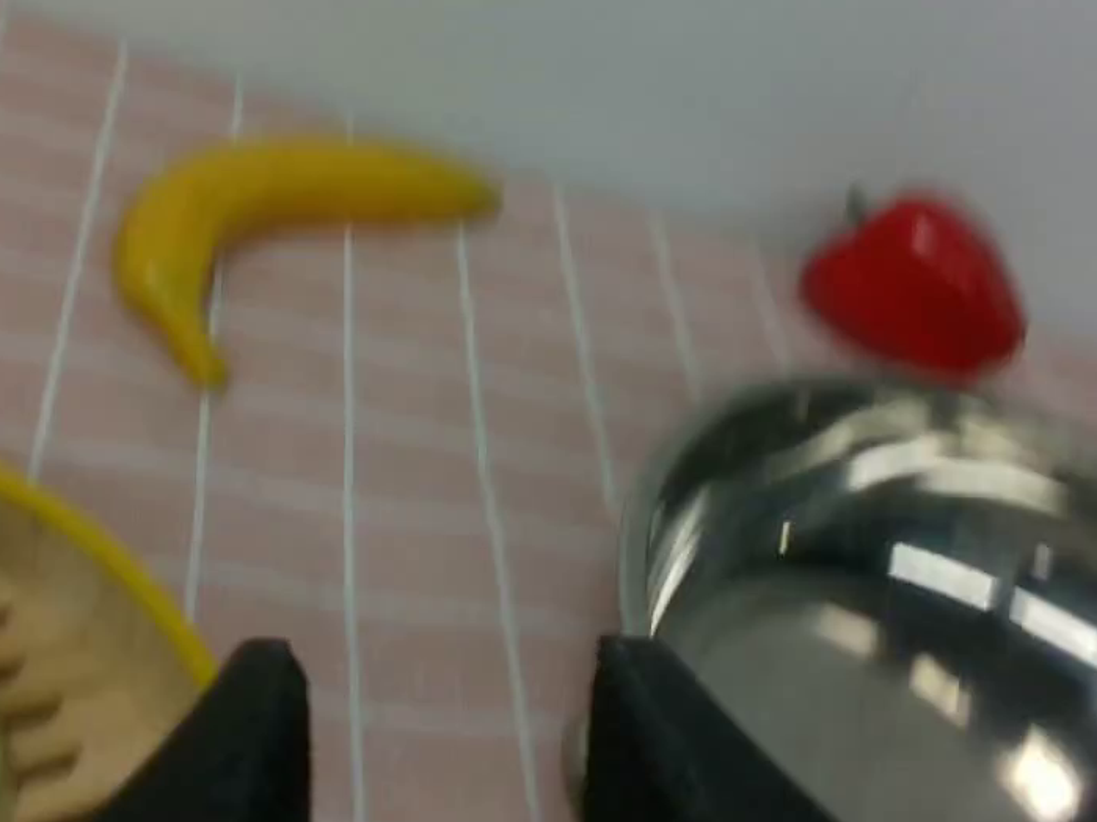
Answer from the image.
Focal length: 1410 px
If the red pepper near (903,280) and the banana near (248,189) were accidentally swapped, on which side of the banana near (248,189) would the red pepper near (903,280) then be, right or left? Answer in JSON.
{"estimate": "left"}

In the picture, if the banana near (248,189) slid a little to the right, would the sideways gap between the banana near (248,189) and the red pepper near (903,280) widen? Answer in JSON.
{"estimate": "no"}

